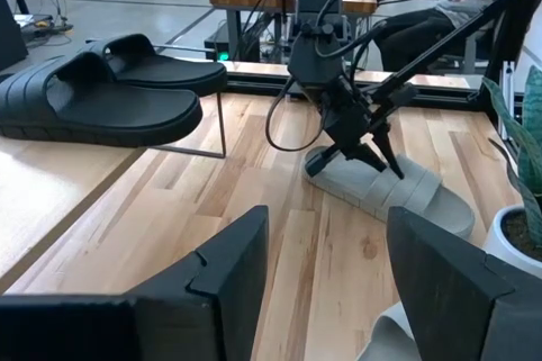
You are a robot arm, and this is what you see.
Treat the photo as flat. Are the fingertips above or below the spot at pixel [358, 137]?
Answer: Below
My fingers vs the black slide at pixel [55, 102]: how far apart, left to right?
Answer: Left by 0.263 m
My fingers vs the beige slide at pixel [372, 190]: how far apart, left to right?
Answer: Right by 0.083 m
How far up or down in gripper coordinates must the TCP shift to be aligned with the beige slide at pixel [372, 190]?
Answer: Down by 0.145 m
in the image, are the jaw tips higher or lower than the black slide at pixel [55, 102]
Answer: Lower
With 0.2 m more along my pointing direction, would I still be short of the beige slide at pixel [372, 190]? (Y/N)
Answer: Y
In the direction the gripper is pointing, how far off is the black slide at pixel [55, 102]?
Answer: 0.271 m
